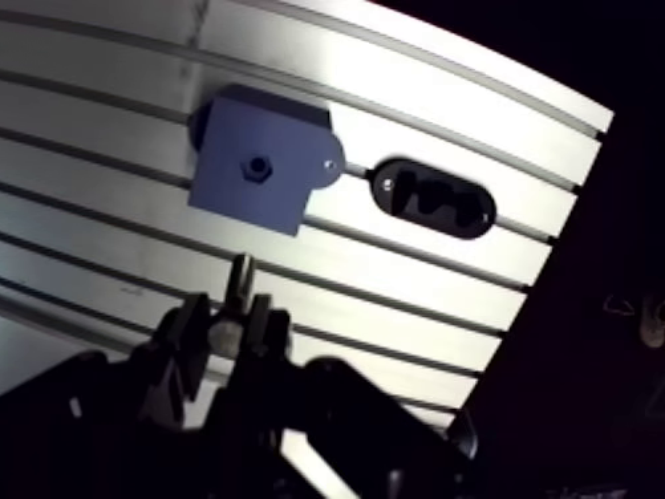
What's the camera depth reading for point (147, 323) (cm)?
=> About 43.8 cm.
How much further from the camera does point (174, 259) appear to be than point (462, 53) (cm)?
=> About 6.6 cm.
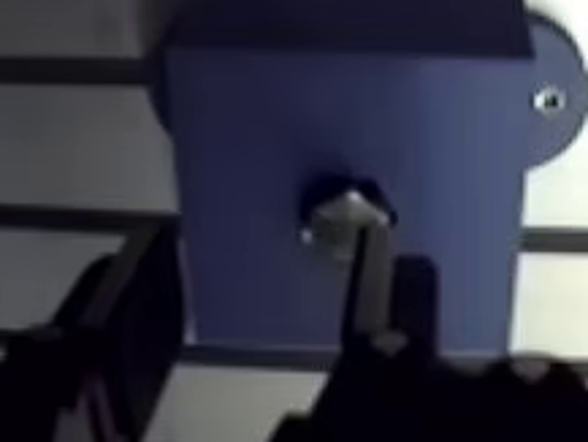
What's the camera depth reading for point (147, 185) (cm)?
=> About 30.8 cm.
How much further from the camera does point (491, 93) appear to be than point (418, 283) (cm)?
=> About 4.2 cm.
